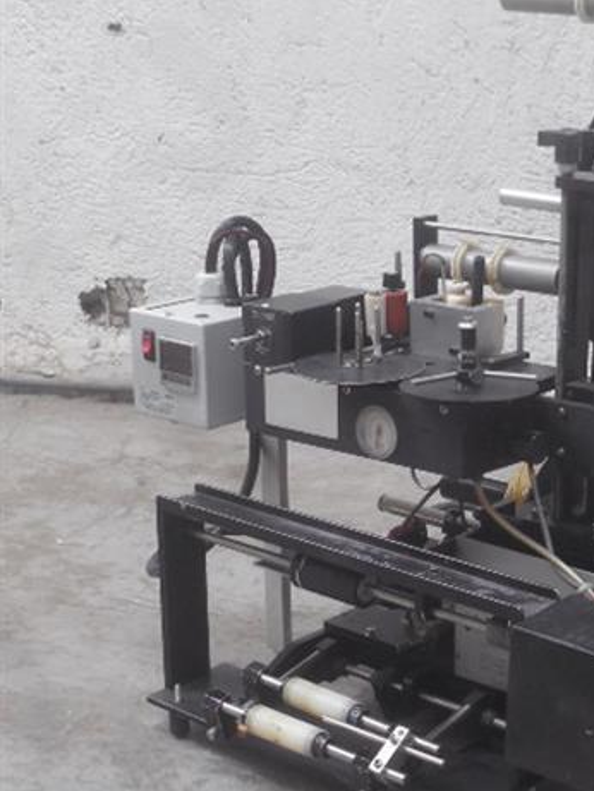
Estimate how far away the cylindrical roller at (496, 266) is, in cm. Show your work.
Opposite edges: (419, 258), (558, 280)
True span ≈ 14.2 cm
Span in pixels = √((558 - 419)² + (280 - 258)²) = 141 px
Focal length ≈ 1680 px
Depth = focal length × true span / span in pixels = 1680 × 14.2 / 141 = 169.2 cm
